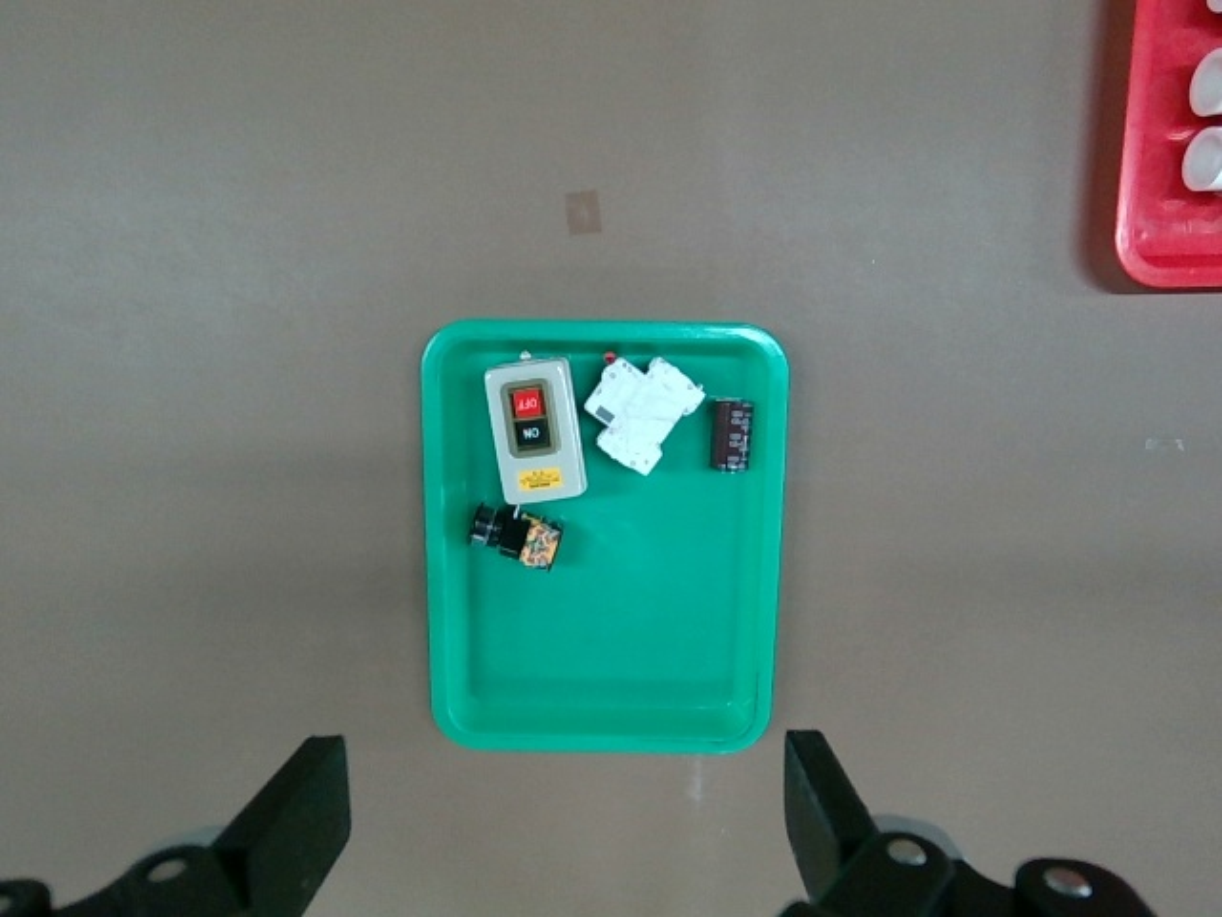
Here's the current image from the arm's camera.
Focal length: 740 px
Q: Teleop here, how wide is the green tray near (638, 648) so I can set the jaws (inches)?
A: 10.4 inches
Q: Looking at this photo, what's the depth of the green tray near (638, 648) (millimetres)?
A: 593 millimetres
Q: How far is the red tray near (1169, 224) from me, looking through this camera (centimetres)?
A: 52.8 centimetres
